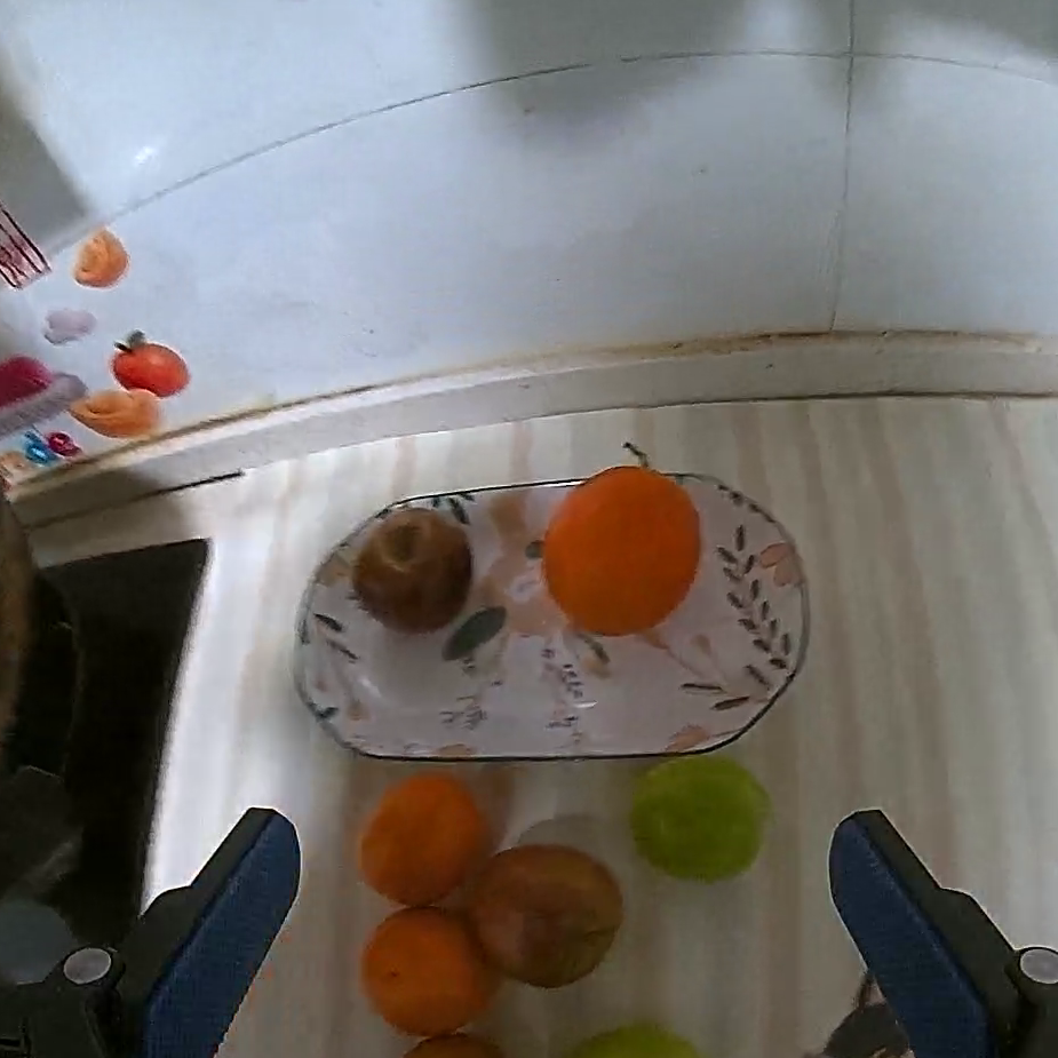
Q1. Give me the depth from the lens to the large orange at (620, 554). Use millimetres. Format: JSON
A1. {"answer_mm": 322}

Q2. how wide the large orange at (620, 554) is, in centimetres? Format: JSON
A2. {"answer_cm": 7.4}

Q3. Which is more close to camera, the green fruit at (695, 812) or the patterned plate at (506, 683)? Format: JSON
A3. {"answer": "green fruit"}

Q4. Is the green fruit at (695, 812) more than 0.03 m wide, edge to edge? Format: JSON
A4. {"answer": true}

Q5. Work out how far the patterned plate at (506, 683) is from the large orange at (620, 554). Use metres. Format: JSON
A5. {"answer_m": 0.102}

